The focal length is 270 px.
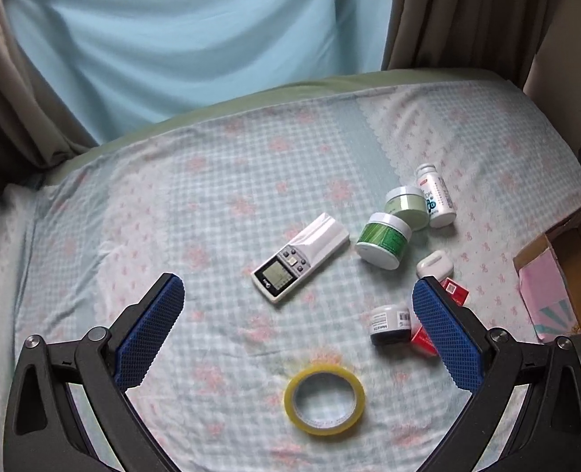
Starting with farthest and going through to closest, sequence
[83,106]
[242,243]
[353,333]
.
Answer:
[83,106] → [242,243] → [353,333]

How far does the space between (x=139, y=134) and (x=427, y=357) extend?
792 millimetres

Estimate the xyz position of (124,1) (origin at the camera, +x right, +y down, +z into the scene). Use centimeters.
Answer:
(-49.6, -64.4, 44.8)

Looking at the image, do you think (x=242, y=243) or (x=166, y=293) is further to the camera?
(x=242, y=243)

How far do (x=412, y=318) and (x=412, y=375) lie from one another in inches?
3.30

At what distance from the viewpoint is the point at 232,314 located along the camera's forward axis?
15.19 inches

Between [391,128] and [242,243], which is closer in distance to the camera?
[242,243]

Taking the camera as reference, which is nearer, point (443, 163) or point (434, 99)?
point (443, 163)

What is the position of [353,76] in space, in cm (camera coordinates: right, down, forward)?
(16.5, -41.5, 61.4)

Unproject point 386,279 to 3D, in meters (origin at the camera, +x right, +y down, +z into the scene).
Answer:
(0.140, 0.067, 0.383)

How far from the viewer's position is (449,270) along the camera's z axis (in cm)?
35.8

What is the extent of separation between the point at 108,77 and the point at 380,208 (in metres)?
0.918

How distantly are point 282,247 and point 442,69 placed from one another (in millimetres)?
717

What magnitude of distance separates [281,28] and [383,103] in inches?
16.81

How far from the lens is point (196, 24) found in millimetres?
588

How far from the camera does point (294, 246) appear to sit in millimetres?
407

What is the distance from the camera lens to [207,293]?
0.405 metres

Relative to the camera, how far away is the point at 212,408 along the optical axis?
32.2 cm

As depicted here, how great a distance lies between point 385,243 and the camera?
344 mm

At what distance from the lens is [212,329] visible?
0.379 metres

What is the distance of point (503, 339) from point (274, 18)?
88.6 cm

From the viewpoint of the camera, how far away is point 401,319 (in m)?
0.310

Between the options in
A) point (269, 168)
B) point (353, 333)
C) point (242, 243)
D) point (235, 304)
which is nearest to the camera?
point (353, 333)
